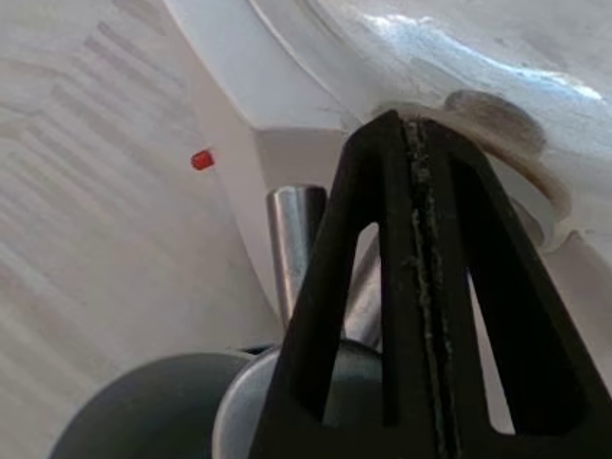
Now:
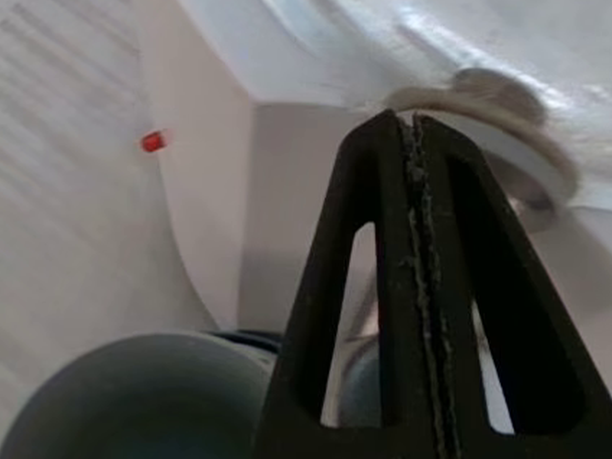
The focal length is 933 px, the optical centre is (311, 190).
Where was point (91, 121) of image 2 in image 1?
[170, 135]
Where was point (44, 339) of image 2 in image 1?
[124, 349]
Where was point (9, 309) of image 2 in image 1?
[92, 319]
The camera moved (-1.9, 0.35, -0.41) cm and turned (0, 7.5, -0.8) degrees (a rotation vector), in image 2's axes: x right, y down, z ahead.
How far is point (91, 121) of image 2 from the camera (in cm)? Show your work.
Match in image 1: (170, 135)
Lens distortion: small
Corrected for the turn = (170, 135) rotated by (0, -7.5, 0.8) degrees = (43, 131)
Parallax in x = 43 - 91 = -48 px
Pixels from centre = 43 - 311 = -268 px
Depth = (focal length × move right - pixels from centre × move ahead) / parallax = (933 × (-1.9) - (-268) × (-0.41)) / (-48) = (-1772.7 - 109.88) / (-48) = -1882.58 / (-48) = 39.2 cm
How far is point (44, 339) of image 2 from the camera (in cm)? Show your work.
Match in image 1: (124, 349)
Lens distortion: small
Corrected for the turn = (124, 349) rotated by (0, -7.5, 0.8) degrees = (-10, 351)
Parallax in x = -10 - 44 = -54 px
Pixels from centre = -10 - 311 = -321 px
Depth = (focal length × move right - pixels from centre × move ahead) / parallax = (933 × (-1.9) - (-321) × (-0.41)) / (-54) = (-1772.7 - 131.61) / (-54) = -1904.31 / (-54) = 35.3 cm
